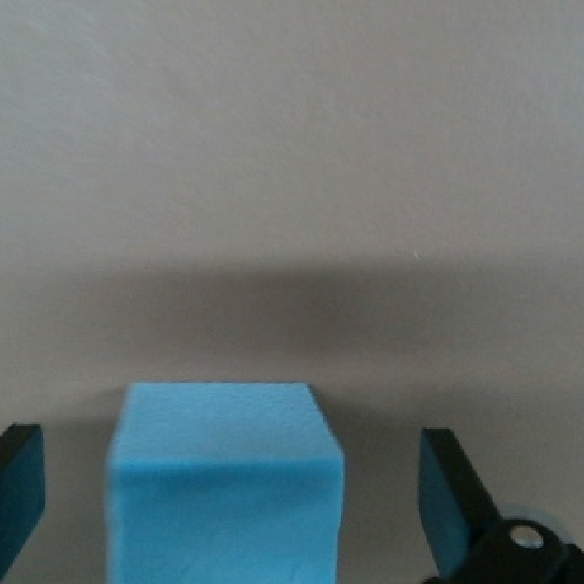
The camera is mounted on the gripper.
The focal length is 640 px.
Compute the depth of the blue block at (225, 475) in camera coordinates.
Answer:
About 0.143 meters.
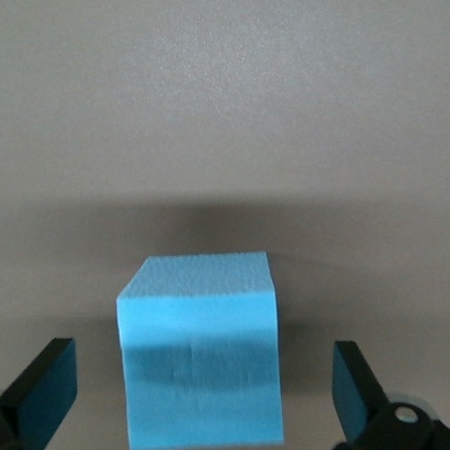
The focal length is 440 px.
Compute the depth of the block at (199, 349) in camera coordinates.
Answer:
About 0.144 meters.
